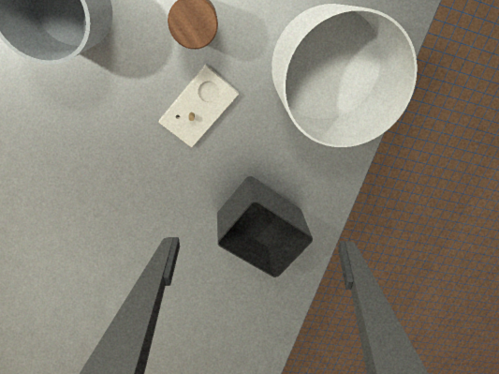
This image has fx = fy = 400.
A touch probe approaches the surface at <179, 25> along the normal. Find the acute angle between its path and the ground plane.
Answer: 90°
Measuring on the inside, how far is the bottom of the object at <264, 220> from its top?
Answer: 0.059 metres
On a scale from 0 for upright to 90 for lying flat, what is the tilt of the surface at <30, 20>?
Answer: 0°
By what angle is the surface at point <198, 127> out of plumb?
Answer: 90°
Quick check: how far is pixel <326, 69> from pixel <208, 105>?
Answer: 0.129 metres
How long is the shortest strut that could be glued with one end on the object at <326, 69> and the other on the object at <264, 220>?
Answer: 0.089 metres
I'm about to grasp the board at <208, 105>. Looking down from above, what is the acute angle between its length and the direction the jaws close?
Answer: 48°
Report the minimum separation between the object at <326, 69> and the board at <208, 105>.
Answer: 0.039 metres
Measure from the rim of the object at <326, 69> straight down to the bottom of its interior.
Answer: 0.077 metres
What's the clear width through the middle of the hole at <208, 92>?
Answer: 0.022 metres
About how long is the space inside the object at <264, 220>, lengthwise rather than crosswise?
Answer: 0.085 metres
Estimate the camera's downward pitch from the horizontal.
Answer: 63°
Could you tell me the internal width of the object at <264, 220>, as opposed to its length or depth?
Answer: 0.066 metres
